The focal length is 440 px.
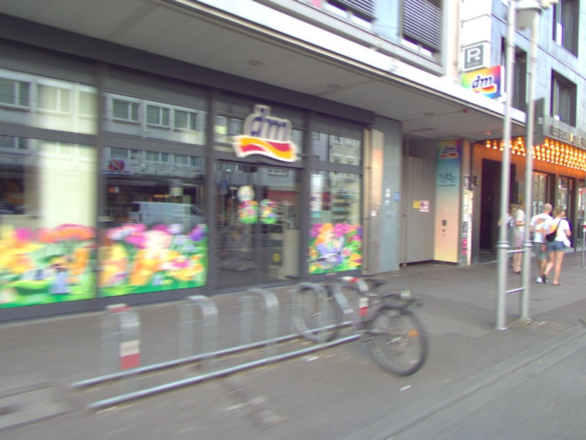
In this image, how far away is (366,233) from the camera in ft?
31.0

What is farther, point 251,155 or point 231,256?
point 231,256

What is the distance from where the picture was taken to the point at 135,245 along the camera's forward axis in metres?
6.15

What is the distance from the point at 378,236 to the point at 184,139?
475cm

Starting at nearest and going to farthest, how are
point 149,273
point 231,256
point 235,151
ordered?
point 149,273 → point 235,151 → point 231,256

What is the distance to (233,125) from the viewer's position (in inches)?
342

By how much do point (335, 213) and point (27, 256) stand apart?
21.2 feet

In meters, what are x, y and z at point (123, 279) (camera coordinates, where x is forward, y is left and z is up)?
(6.01, 2.33, -0.78)

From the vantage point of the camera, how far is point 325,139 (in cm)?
1027

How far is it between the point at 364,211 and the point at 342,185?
2.90ft

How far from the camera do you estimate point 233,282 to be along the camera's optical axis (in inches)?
311

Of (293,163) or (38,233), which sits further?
(293,163)

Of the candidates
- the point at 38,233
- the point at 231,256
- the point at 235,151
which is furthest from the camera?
the point at 231,256

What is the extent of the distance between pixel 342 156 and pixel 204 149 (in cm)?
406

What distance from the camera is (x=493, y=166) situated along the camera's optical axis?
50.3 ft

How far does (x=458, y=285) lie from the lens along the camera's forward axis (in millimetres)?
9061

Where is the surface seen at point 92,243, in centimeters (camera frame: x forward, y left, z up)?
(575, 264, -29)

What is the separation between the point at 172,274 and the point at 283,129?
3.09 metres

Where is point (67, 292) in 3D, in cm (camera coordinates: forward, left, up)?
(553, 286, -89)

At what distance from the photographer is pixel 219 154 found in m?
6.93

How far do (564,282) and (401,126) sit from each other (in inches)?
201

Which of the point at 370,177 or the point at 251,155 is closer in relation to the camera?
the point at 251,155

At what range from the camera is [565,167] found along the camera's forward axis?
56.0ft
